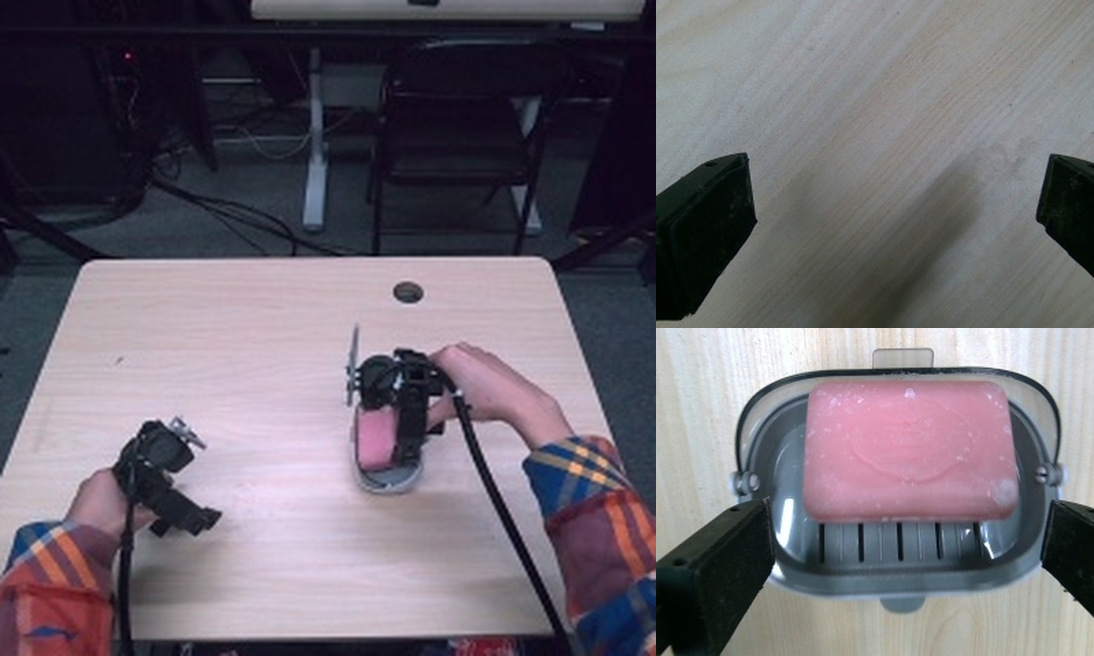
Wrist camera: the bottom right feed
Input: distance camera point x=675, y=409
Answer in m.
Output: 0.156
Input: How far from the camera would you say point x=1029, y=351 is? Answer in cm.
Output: 15.1
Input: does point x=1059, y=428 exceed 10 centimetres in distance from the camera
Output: yes
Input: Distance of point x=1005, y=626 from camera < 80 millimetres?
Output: no
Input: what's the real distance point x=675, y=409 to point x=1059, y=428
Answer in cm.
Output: 20.4
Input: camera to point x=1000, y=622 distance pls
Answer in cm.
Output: 19.0
